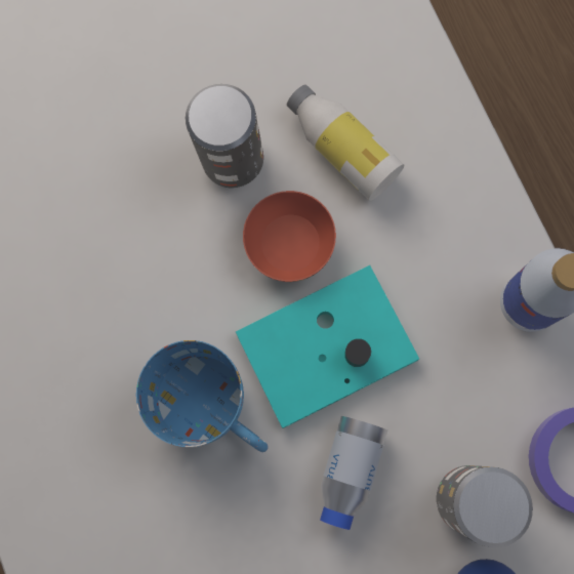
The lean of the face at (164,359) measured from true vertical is 4°.
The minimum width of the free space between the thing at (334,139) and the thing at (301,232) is 3.9 centimeters.
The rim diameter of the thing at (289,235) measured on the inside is 9.1 centimeters.
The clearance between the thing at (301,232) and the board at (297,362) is 1.6 centimeters.
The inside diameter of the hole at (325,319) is 1.8 centimeters.
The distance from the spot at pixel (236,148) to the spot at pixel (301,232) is 13.5 centimeters.
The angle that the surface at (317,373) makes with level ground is 0°.
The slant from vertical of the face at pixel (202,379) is 90°.
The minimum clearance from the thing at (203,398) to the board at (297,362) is 1.7 centimeters.
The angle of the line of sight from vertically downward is 11°.
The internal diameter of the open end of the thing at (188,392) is 9.5 centimeters.
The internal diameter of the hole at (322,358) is 0.8 centimeters.
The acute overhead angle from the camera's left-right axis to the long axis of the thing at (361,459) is 73°.
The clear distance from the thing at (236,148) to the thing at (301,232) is 3.2 centimeters.
